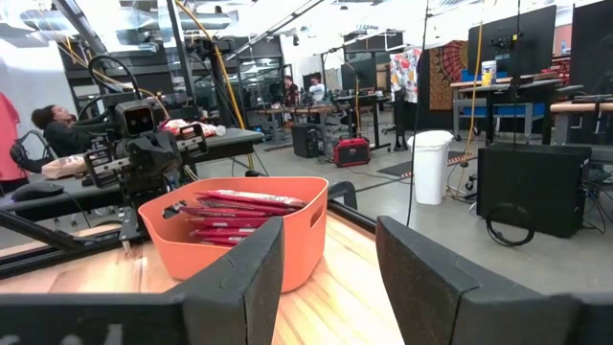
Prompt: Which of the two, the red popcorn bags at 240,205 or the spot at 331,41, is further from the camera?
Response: the spot at 331,41

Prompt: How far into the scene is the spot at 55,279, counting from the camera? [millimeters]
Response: 534 millimeters

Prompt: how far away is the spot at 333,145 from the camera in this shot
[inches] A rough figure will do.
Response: 165 inches

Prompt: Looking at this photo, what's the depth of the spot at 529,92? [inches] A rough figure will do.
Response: 90 inches

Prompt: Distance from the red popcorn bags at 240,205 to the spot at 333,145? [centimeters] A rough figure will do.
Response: 377 centimeters

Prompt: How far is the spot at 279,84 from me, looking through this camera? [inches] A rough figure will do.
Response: 216 inches

